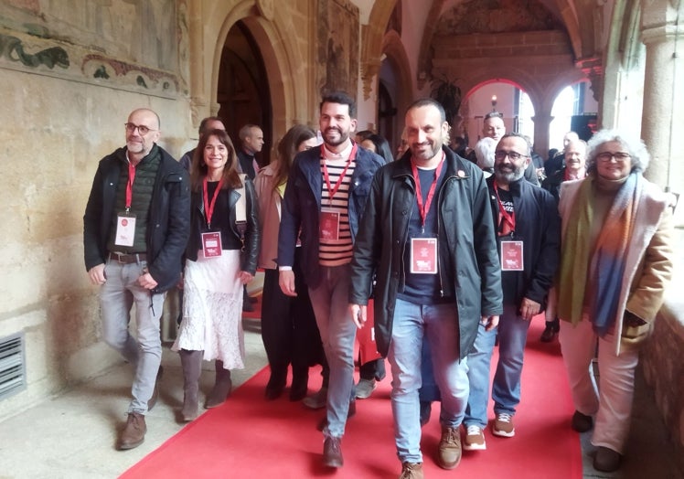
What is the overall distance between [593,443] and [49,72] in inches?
134

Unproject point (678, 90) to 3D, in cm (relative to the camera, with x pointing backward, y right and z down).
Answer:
(-374, 205, -91)

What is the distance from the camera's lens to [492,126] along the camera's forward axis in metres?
3.83

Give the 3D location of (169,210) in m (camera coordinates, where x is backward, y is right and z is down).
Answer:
(-3.06, -0.86, -0.14)

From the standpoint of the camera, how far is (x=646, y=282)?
2617mm

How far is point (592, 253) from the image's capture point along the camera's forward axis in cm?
280

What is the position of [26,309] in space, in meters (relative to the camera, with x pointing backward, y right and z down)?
(-3.37, -1.73, 0.38)

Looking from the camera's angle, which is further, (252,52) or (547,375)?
(252,52)

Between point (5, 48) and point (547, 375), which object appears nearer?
point (5, 48)

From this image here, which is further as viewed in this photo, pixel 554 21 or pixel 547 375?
pixel 554 21

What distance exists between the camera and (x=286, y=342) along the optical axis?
11.6 ft

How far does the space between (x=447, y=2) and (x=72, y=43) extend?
1308cm

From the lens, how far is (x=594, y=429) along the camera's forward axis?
114 inches

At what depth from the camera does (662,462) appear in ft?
9.13

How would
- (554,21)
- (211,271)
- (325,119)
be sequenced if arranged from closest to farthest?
1. (325,119)
2. (211,271)
3. (554,21)

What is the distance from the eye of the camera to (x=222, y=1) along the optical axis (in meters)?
5.30

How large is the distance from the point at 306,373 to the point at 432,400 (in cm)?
82

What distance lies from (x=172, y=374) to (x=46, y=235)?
45.4 inches

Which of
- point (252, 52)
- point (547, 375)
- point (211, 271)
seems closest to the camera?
point (211, 271)

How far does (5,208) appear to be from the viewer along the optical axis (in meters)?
3.21

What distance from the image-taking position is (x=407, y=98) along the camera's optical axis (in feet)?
45.1

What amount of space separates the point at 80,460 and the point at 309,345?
4.30ft

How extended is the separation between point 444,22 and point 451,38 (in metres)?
0.45
